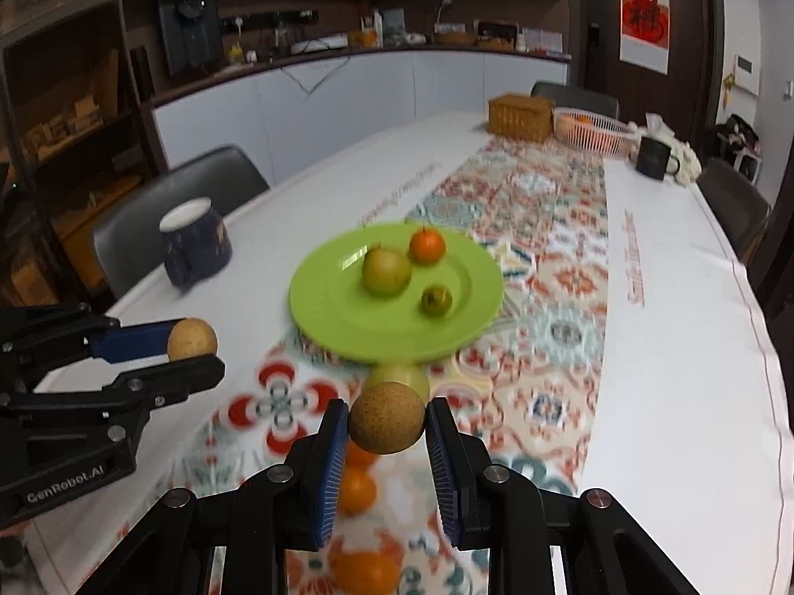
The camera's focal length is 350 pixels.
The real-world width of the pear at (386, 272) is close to 4.8 cm.
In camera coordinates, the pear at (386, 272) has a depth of 33.2 cm.
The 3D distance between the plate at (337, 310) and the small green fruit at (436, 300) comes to 10.0 cm.
